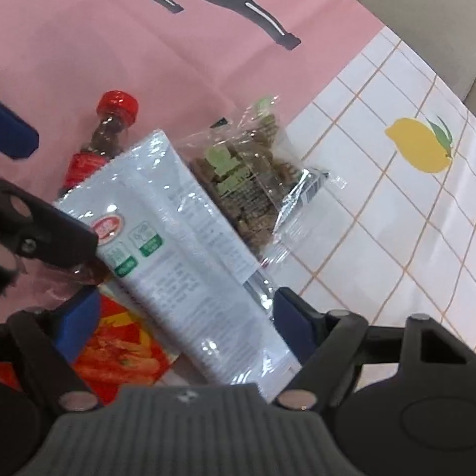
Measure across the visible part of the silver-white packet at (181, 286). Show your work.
Real size ≈ 5.5 cm
Edges: (148, 312), (241, 241)
Size in pixels = √((241 − 148)² + (312 − 241)²) = 117 px
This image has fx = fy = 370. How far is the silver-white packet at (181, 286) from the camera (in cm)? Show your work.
Depth = focal length × real size / size in pixels = 370 × 5.5 / 117 = 17.4 cm
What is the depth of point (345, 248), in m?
0.210
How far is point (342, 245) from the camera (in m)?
0.210
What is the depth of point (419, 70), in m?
0.286
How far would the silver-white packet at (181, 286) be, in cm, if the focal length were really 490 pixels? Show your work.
Depth = focal length × real size / size in pixels = 490 × 5.5 / 117 = 23.0 cm
